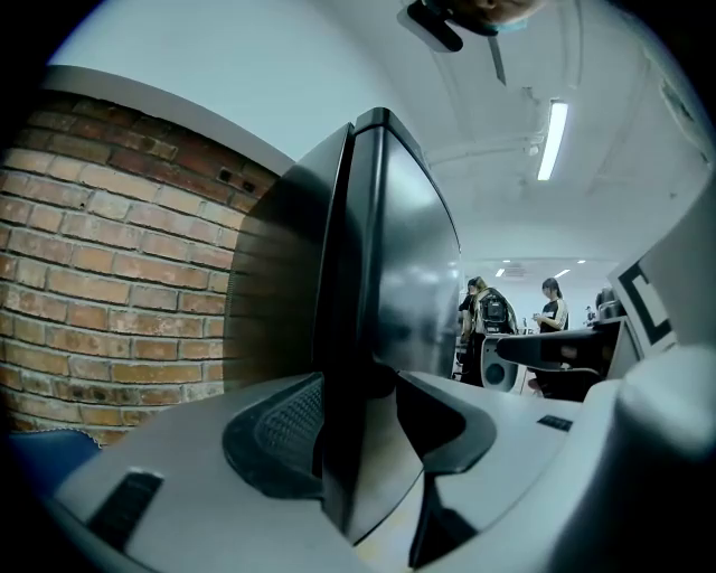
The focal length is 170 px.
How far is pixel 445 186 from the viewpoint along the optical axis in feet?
7.588

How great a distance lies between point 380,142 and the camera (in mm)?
101

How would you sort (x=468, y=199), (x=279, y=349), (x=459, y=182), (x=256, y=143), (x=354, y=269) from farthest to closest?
(x=468, y=199) > (x=459, y=182) > (x=256, y=143) > (x=279, y=349) > (x=354, y=269)

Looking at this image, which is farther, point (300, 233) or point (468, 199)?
point (468, 199)

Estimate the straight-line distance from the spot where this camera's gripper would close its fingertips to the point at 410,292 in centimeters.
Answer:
5.8

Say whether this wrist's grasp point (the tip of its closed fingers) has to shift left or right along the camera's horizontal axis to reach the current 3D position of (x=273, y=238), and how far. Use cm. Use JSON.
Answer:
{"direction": "left", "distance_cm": 8.9}

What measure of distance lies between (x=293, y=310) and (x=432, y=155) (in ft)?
7.518

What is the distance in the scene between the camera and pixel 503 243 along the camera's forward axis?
8.044 ft

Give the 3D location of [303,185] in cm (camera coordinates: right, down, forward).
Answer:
(-4.9, -9.0, 13.0)

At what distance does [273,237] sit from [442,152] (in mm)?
2243

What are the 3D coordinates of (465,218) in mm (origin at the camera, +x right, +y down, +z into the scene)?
(2047, -1352, 2847)

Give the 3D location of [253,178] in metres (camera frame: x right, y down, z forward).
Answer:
(-0.330, -0.339, 0.417)

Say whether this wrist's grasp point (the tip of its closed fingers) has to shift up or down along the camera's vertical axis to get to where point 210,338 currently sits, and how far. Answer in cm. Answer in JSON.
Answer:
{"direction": "down", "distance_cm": 7.8}

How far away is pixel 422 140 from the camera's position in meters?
1.527

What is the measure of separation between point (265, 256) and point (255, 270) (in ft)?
0.077

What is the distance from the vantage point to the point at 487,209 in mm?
2579

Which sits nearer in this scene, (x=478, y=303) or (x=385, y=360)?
(x=385, y=360)

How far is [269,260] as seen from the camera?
0.472 feet

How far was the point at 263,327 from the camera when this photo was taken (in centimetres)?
13.6

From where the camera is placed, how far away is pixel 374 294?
9.6cm

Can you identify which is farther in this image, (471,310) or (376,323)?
(471,310)

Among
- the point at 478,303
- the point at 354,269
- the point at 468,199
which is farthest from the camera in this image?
the point at 468,199

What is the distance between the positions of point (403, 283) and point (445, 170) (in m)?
2.773

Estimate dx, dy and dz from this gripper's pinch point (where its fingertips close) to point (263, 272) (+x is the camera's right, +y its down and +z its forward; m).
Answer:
(-0.100, -0.068, 0.038)

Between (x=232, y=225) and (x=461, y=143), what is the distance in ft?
7.122

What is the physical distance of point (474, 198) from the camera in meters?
2.438

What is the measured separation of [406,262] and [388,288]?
0.087 ft
